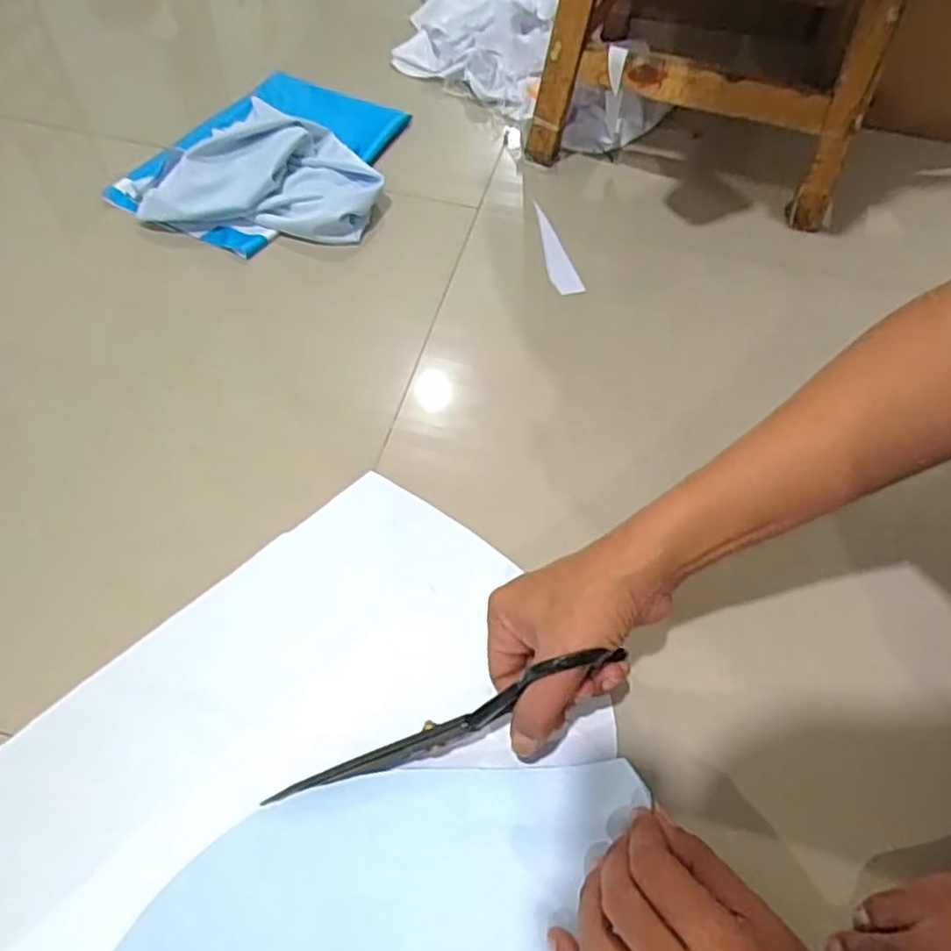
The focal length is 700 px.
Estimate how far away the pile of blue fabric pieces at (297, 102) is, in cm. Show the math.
Edges: (105, 198), (410, 116)
True size ≈ 33.8 cm
Size in pixels = √((410 - 105)² + (198 - 116)²) = 316 px
Depth = focal length · true size / size in pixels = 700 · 33.8 / 316 = 74.9 cm
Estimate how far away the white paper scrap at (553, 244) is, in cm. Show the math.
Edges: (534, 204), (581, 293)
True size ≈ 10.4 cm
Size in pixels = √((581 - 534)² + (293 - 204)²) = 101 px
Depth = focal length · true size / size in pixels = 700 · 10.4 / 101 = 72.1 cm
